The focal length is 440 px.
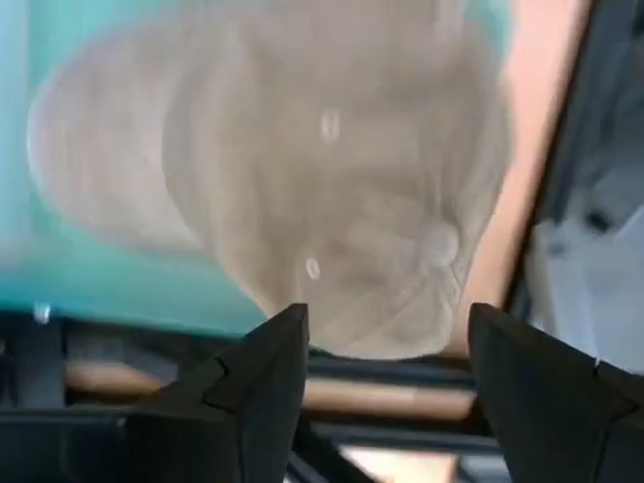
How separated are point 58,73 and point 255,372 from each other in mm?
252

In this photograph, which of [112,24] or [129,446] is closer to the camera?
[129,446]

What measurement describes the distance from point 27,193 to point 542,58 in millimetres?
327

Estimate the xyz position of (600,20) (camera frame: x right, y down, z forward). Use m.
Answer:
(0.169, -0.134, 0.257)

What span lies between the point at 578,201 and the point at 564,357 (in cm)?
25.7

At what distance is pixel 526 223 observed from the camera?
0.29 m

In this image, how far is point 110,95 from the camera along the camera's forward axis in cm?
25.1

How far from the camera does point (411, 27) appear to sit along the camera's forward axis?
0.740ft

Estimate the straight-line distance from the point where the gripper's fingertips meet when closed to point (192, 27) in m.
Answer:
0.21

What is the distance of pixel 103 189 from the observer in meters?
0.27

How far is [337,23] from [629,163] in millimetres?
214

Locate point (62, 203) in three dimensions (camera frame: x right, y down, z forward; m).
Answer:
(-0.160, -0.023, 0.271)

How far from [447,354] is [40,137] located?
0.30 meters

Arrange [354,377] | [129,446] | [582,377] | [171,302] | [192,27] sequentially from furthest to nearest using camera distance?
1. [354,377]
2. [171,302]
3. [192,27]
4. [582,377]
5. [129,446]

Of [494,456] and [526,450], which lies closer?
[526,450]

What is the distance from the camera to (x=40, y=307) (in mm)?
257

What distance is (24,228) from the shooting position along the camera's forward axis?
27.2 centimetres

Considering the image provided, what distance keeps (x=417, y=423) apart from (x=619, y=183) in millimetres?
223

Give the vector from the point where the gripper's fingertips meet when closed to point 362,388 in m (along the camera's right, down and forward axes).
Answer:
(0.017, 0.088, 0.210)

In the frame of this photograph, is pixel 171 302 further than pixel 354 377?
No

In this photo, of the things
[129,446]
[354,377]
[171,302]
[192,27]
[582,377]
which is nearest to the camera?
[129,446]

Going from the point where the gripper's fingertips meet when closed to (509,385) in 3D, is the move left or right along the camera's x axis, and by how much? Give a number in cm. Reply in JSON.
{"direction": "right", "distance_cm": 2.2}

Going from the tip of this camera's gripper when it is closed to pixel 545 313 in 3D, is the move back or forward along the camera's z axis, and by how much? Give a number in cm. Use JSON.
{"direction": "forward", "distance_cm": 15.3}

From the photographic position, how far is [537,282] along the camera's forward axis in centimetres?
28.0

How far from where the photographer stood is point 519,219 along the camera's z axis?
293mm

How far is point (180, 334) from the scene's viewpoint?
28.3 centimetres

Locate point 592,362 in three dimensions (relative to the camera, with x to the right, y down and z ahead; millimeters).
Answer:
(44, 20, 69)
